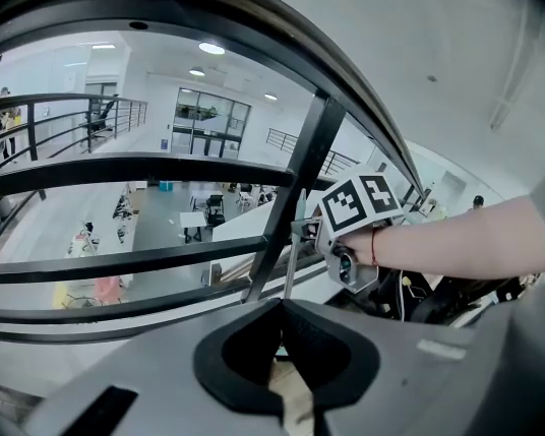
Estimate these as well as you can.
(1) I'm trying to figure out if the spot at (165, 185) or the spot at (316, 92) is closer to the camera. Which?
Solution: the spot at (316, 92)
(2) Less than 14 m between the lens and the spot at (269, 152)? Reply YES or NO.
Solution: YES
(3) At what distance from the camera does the spot at (347, 109) appear? No need to be exact.
Solution: 0.24 m
(4) Report the depth value at the spot at (348, 108). No need to be exact.
Solution: 0.24 m
(5) Can you tell how far the spot at (379, 262) is from the camera? No need to be exact.
Solution: 0.18 m
(6) Can you estimate how far the spot at (269, 152) is from the spot at (347, 109)? No need to be exact.
Solution: 6.68 m
(7) Find the depth of the spot at (383, 176). No need to be exact.
Solution: 0.18 m
(8) Estimate the true distance between the spot at (348, 108) and the spot at (316, 92). No need to be exact.
Solution: 0.07 m
